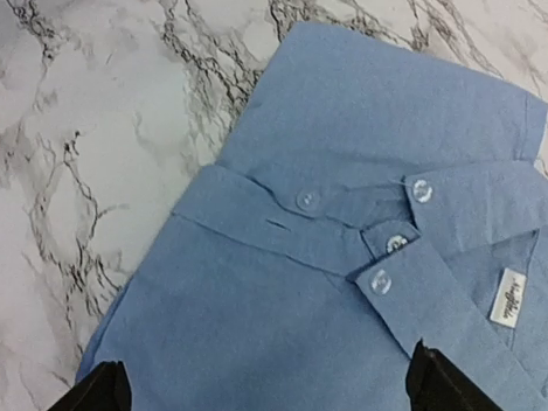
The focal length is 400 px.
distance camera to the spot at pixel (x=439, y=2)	27.7 cm
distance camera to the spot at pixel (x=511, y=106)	22.3 cm
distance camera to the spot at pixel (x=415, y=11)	27.1 cm
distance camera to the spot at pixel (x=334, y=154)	21.2 cm
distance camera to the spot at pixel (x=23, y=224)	20.0 cm
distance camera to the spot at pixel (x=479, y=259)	21.5 cm
